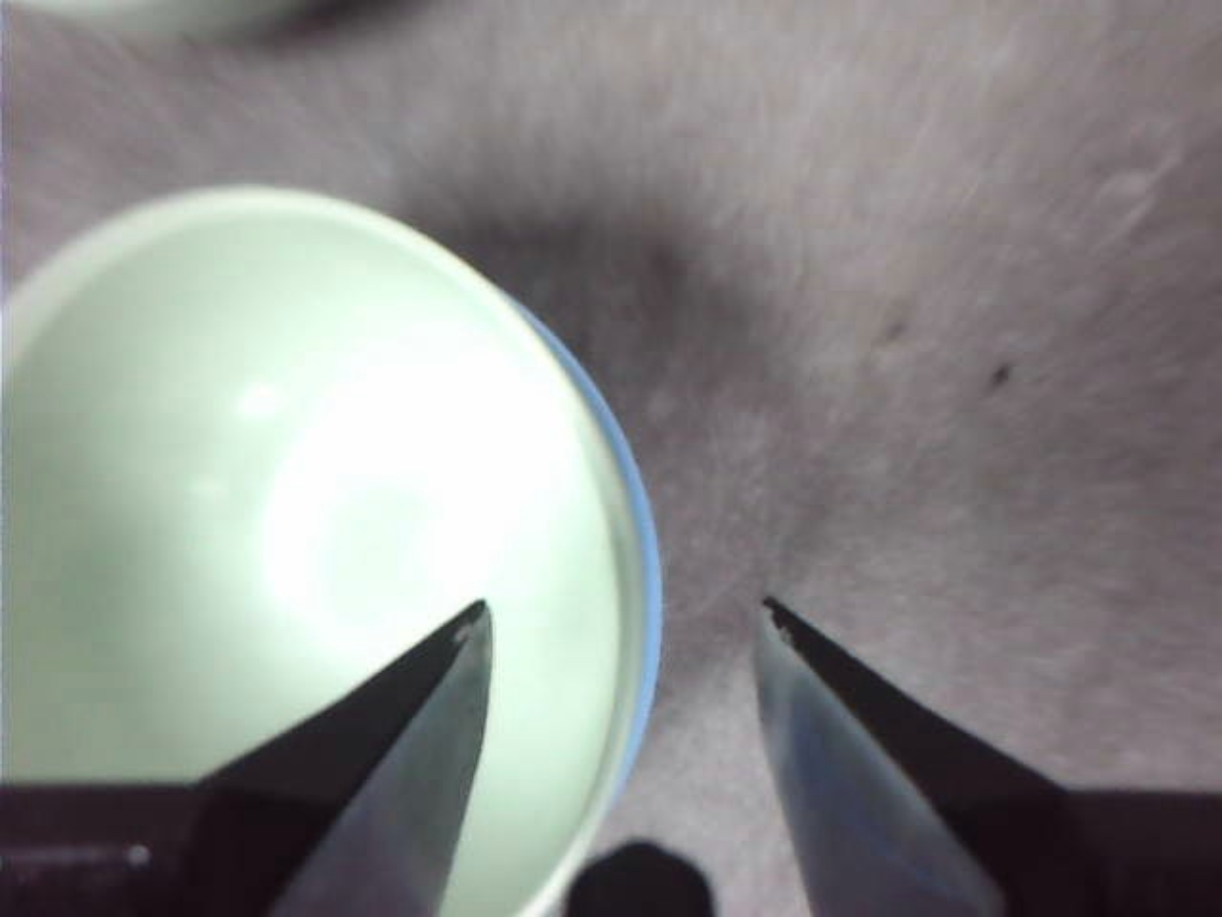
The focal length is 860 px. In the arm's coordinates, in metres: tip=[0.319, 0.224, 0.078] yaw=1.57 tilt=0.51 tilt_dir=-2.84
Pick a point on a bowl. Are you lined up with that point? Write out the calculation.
Bowl: at (294, 440)
Where the gripper would land: (636, 616)
Gap right in the picture ≈ -0.086 m
Gap up in the picture ≈ 0.036 m
Picture right, in the arm's axes = (cos(yaw), sin(yaw)) = (cos(1.57), sin(1.57)) = (0.001, 1.000)
Picture up, in the arm's axes = (-sin(yaw), cos(yaw)) = (-1.000, 0.001)
Move = gap right × picture right + gap up × picture up = -0.086 × (0.001, 1.000) + 0.036 × (-1.000, 0.001) = (-0.036, -0.086) m
Goal = tip + move = (0.319, 0.224) + (-0.036, -0.086) = (0.283, 0.138) m
Length of the move = √((-0.036)² + (-0.086)²) = 0.093 m
Lined up (within 0.02 m)? 0.093 ≥ 0.02, so no
